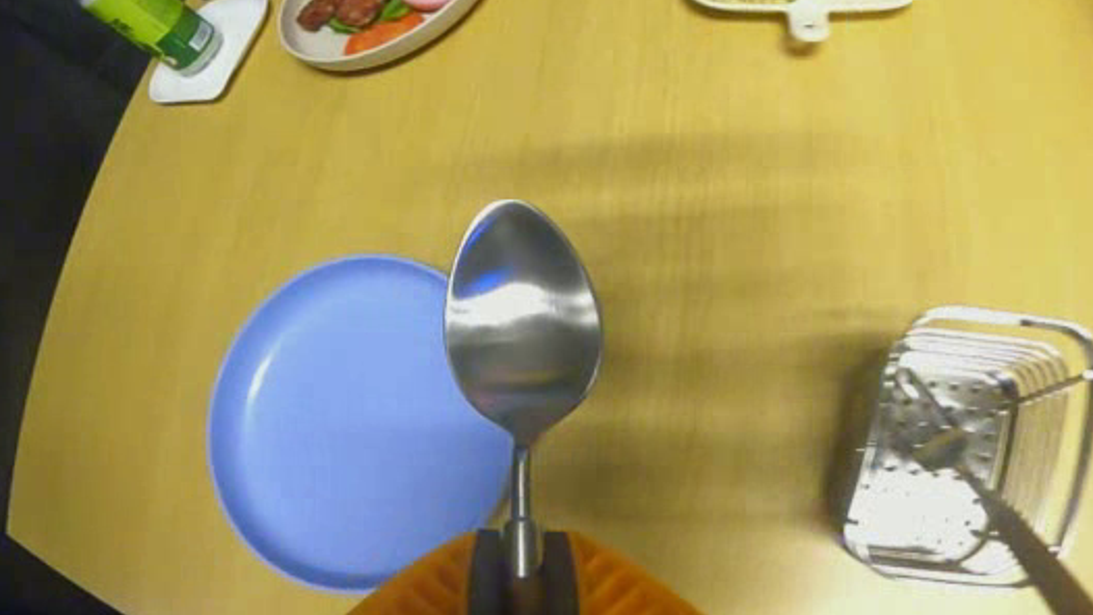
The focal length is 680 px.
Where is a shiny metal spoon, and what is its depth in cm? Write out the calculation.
Pixel: (518, 325)
Opposite edges: (470, 402), (599, 363)
Size in pixels = √((599 - 470)² + (402 - 363)²) = 135 px
Real size ≈ 3.5 cm
Distance from the camera = focal length · real size / size in pixels = 680 · 3.5 / 135 = 17.6 cm
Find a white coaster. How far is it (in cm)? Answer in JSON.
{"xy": [240, 7], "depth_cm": 61.3}
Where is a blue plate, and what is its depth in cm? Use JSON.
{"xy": [360, 464], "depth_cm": 36.5}
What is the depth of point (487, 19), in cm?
47.5
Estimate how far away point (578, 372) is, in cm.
16.5
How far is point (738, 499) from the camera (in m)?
0.28
